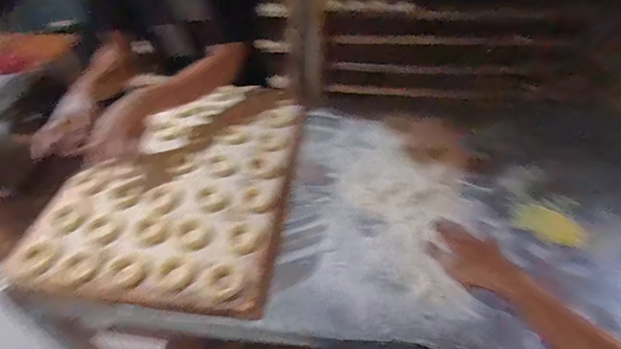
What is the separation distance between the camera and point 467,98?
756 mm

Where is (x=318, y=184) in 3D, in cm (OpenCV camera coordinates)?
(1.5, 2.0, 74.3)

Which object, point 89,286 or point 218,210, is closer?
point 89,286

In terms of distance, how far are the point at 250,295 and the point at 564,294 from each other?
1.504ft

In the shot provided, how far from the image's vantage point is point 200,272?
58.2cm

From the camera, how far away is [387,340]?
0.513m

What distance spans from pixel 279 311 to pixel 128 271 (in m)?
0.249

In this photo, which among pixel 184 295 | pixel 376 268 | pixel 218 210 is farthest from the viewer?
pixel 218 210

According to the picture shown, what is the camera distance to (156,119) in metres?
0.875

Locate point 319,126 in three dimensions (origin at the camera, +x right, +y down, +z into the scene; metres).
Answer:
(0.021, -0.112, 0.868)

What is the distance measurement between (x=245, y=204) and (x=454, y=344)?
0.399 meters

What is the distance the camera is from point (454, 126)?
84.6 centimetres

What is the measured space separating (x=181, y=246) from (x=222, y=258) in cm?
7.4

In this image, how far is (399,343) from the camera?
51.2 cm

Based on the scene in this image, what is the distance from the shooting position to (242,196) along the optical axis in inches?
27.22

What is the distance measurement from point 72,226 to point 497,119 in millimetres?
835

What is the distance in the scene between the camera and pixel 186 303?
540mm

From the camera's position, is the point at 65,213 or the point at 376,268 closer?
the point at 376,268

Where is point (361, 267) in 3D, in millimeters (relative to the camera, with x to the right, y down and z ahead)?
(82, 150, 600)

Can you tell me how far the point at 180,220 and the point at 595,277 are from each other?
25.75 inches

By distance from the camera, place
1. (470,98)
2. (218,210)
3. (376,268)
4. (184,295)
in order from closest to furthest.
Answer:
(184,295) < (376,268) < (218,210) < (470,98)

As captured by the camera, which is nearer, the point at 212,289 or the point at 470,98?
the point at 212,289

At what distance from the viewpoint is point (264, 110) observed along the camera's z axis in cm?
87.3
